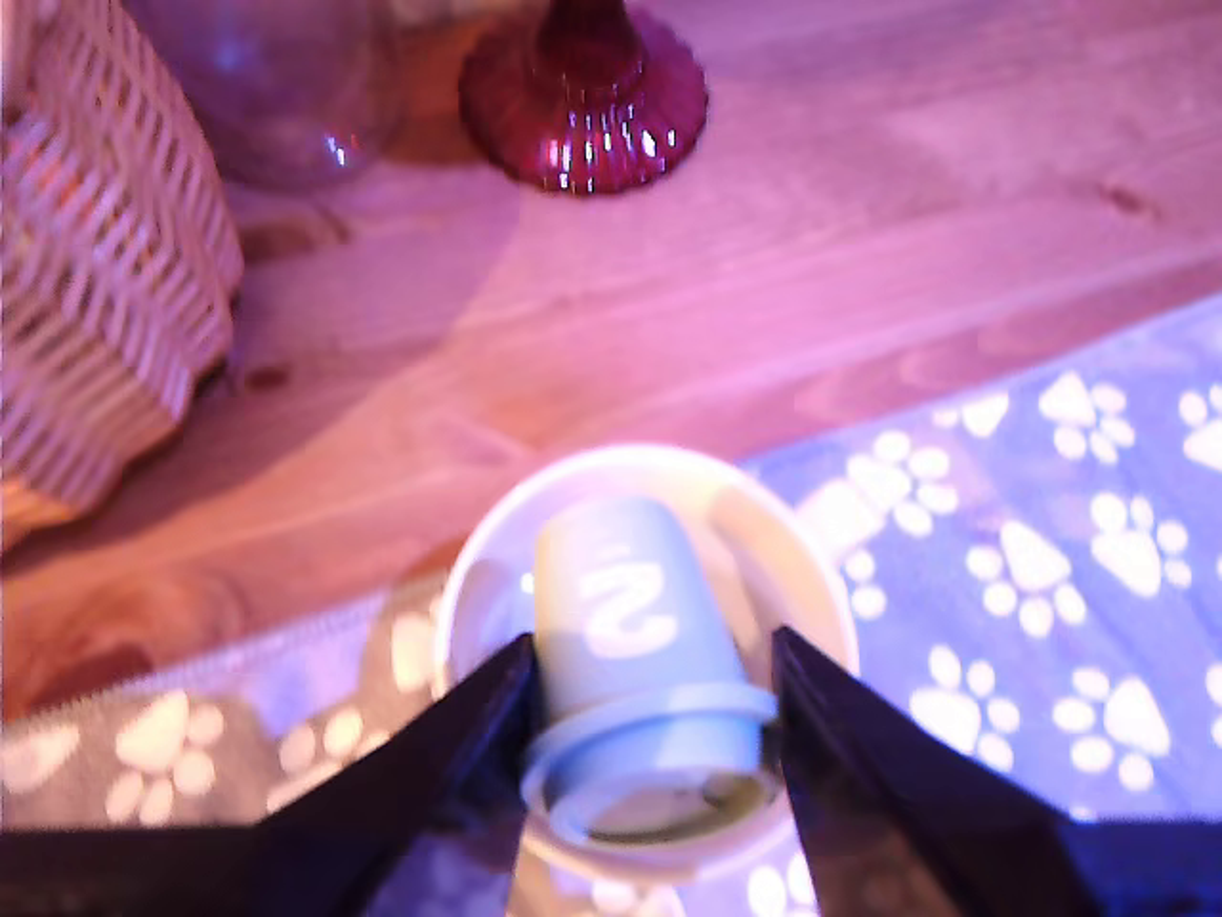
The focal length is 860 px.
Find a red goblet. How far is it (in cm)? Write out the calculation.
Pixel: (583, 96)
Opposite edges: (461, 97), (707, 97)
Size in the image = 707 − 461 = 246 px
Real size ≈ 9.0 cm
Distance from the camera = focal length × real size / size in the image = 860 × 9.0 / 246 = 31.5 cm
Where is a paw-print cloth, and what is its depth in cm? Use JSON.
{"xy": [1020, 530], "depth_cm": 26.3}
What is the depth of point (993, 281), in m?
0.30
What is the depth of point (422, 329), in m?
0.28
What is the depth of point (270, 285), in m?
0.29
